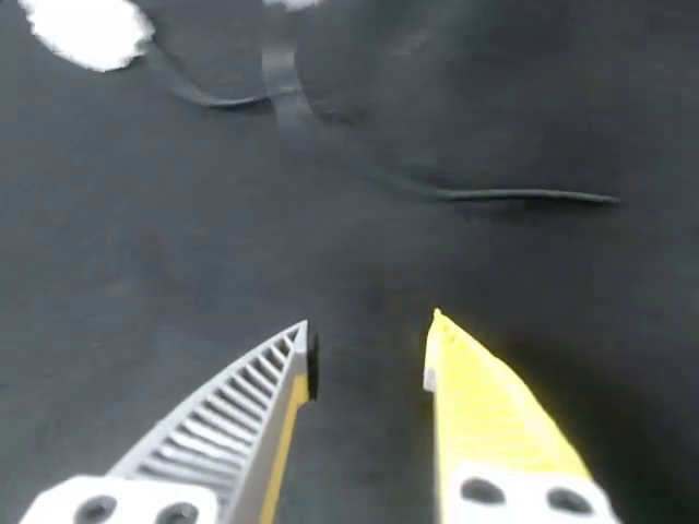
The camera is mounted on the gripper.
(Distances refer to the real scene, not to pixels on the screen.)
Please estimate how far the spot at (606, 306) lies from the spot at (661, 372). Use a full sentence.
Measured in 3D, the distance from the spot at (606, 306) to the spot at (661, 372) is 0.9 inches.
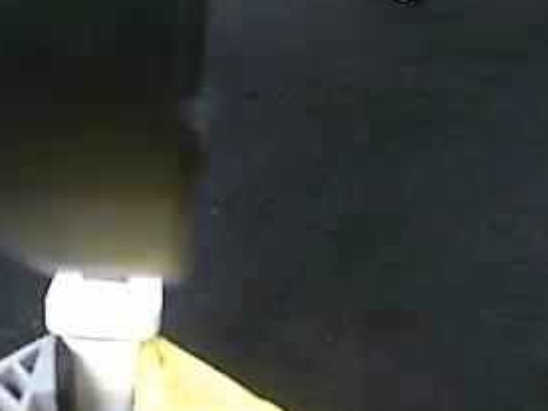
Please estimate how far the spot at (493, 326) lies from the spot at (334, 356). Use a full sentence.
Measured in 3D, the distance from the spot at (493, 326) to the spot at (334, 356) is 1.4 inches.
